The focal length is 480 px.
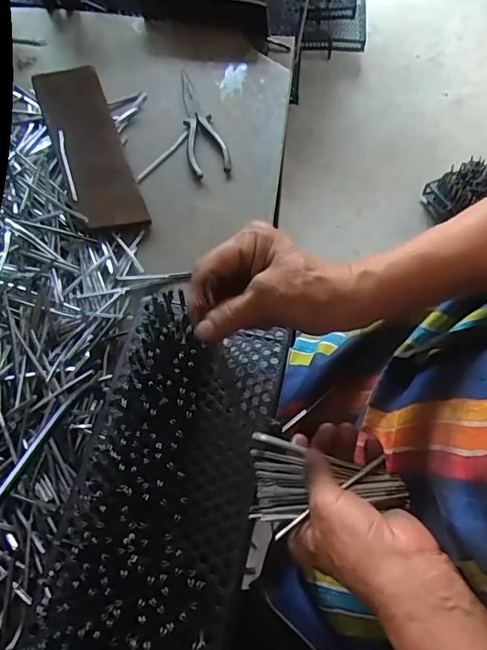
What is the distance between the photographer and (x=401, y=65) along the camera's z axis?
4.371 feet

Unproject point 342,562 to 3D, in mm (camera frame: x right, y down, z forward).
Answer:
(59, 143, 287)

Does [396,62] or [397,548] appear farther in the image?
[396,62]

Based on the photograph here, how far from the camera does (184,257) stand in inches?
22.32

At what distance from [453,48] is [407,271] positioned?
1394 mm

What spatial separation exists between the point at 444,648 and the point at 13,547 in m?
0.334

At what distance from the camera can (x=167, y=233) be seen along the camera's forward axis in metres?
0.574

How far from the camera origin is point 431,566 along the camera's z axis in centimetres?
27.8

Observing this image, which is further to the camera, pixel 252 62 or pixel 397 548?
pixel 252 62

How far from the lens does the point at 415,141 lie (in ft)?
4.004

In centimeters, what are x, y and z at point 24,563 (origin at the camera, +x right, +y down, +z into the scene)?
(-18.3, 19.9, 39.8)

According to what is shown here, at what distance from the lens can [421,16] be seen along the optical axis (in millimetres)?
1453

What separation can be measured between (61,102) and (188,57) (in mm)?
198

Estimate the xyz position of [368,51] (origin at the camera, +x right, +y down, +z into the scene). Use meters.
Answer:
(0.349, -0.765, 1.332)

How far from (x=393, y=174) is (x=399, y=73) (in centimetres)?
36.0

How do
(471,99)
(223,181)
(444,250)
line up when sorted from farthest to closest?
(471,99), (223,181), (444,250)

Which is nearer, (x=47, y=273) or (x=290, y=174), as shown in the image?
(x=47, y=273)

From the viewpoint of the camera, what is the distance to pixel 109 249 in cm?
55.8

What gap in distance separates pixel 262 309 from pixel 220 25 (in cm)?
55.8

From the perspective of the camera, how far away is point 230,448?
0.388 meters

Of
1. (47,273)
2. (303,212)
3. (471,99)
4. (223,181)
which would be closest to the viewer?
(47,273)

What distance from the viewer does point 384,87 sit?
130.7 centimetres

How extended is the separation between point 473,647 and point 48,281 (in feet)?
1.600
